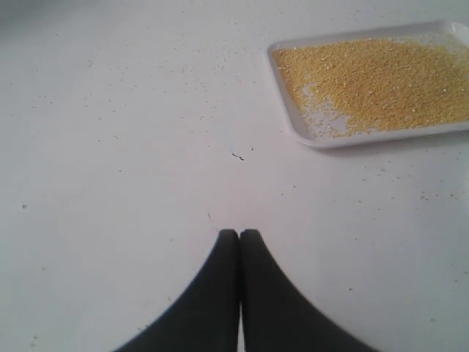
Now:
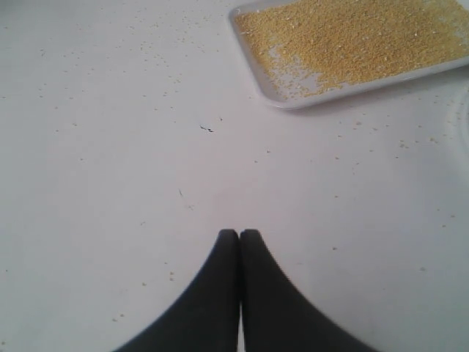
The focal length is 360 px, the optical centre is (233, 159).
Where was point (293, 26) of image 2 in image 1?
[327, 67]
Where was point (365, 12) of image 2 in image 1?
[397, 62]
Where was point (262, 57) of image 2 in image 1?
[296, 94]
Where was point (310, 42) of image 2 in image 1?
[342, 84]
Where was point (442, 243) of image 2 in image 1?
[453, 297]
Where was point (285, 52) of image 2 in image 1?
[318, 91]
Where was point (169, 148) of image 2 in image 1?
[201, 171]
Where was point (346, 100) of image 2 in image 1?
[372, 145]
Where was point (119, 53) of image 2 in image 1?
[161, 73]
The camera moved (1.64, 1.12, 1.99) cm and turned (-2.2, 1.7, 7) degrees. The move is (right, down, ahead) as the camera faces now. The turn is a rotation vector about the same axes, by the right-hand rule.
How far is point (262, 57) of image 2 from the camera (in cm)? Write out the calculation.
Match in image 1: (296, 94)
Lens distortion: small
Without the rotation = (296, 94) rotated by (2.2, -1.7, -7) degrees = (276, 73)
Parallax in y = 73 − 57 = 16 px
Pixels from centre = 73 − 159 = -86 px
Depth = (focal length × move down − pixels from centre × move ahead) / parallax = (360 × 1.12 − (-86) × 1.99) / 16 = (403.2 − (-171.14)) / 16 = 574.34 / 16 = 35.9 cm
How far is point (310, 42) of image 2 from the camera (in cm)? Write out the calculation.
Match in image 1: (342, 84)
Lens distortion: small
Without the rotation = (342, 84) rotated by (2.2, -1.7, -7) degrees = (321, 58)
Parallax in y = 58 − 42 = 16 px
Pixels from centre = 58 − 159 = -101 px
Depth = (focal length × move down − pixels from centre × move ahead) / parallax = (360 × 1.12 − (-101) × 1.99) / 16 = (403.2 − (-200.99)) / 16 = 604.19 / 16 = 37.8 cm
